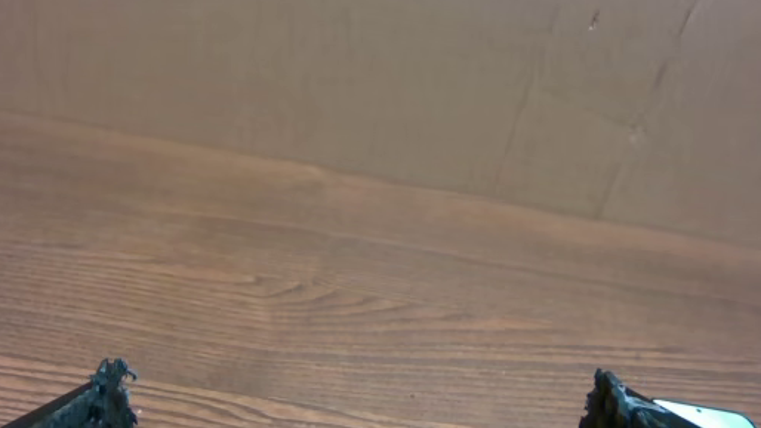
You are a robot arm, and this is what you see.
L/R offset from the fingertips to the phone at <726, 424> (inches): 10 right
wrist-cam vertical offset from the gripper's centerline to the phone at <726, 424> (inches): 8 down
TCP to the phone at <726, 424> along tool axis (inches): 7
